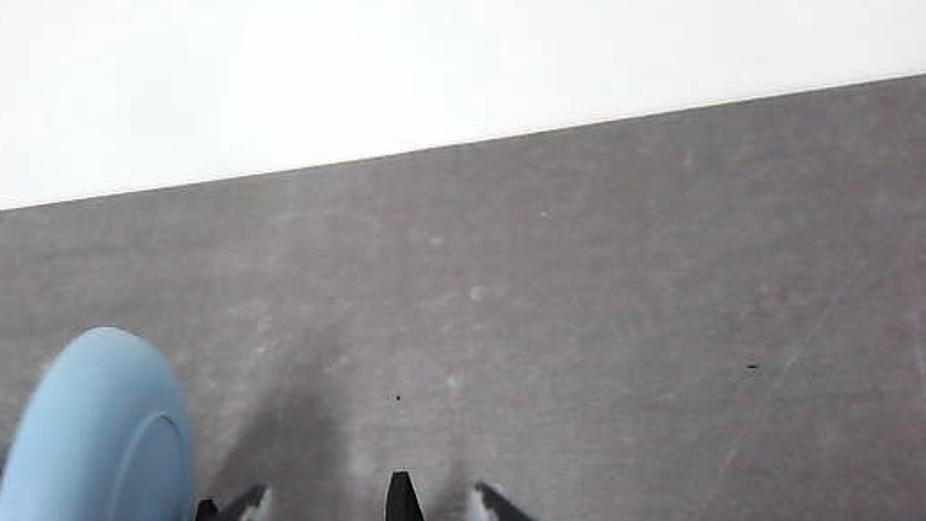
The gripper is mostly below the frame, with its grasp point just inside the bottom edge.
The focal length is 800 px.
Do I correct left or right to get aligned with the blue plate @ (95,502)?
Left
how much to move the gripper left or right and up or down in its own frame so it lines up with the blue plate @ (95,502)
Left 10.5 cm and down 9.3 cm
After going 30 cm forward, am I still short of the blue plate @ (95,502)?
No
